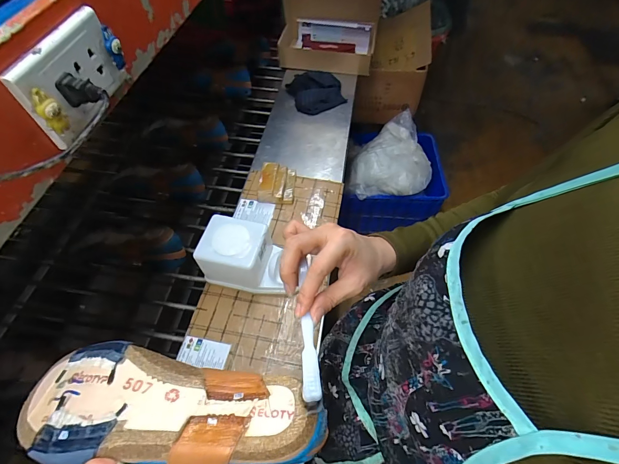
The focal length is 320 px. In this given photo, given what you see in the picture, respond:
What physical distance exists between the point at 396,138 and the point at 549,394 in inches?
52.63

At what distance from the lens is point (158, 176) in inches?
30.62

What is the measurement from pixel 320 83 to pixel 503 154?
5.575 ft

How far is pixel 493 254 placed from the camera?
0.727ft

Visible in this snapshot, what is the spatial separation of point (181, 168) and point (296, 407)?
2.239 ft

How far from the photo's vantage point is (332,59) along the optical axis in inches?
40.18

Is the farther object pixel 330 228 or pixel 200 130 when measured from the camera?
pixel 200 130

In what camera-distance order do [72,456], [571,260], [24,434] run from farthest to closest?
[24,434], [72,456], [571,260]

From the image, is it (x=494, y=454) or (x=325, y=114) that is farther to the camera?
(x=325, y=114)

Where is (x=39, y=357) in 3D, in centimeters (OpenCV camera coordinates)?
(-46.5, 21.7, 54.5)

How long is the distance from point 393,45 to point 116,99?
1.46m

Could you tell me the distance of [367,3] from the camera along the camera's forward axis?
1.21m

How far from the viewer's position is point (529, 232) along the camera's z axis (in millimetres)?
207

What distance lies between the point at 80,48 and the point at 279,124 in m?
0.66

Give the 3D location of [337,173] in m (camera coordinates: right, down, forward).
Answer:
(0.070, -0.149, 0.802)

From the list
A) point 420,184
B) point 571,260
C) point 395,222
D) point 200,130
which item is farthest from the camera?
point 395,222

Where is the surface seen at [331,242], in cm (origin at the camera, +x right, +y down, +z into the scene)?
(2.0, 1.0, 28.7)

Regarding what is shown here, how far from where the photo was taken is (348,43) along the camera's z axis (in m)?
1.14

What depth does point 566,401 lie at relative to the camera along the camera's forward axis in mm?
146

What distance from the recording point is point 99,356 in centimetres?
26.8

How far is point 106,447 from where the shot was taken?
210 millimetres

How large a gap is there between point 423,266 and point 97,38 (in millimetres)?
370

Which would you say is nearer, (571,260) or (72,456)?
(571,260)
